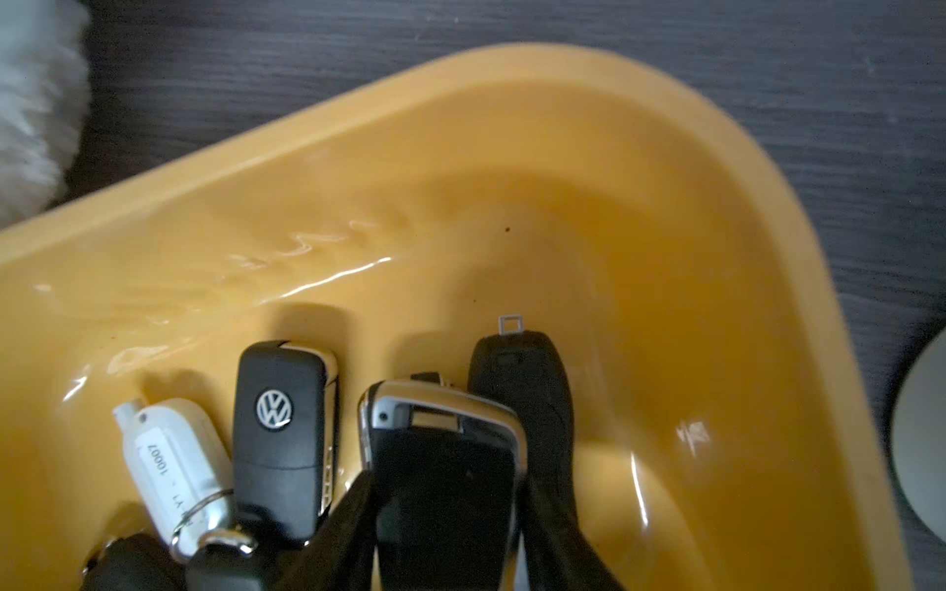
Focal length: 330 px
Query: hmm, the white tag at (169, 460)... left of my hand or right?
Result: left
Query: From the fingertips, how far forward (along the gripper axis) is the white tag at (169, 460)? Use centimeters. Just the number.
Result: 1.8
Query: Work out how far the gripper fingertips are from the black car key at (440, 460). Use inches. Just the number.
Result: 0.9
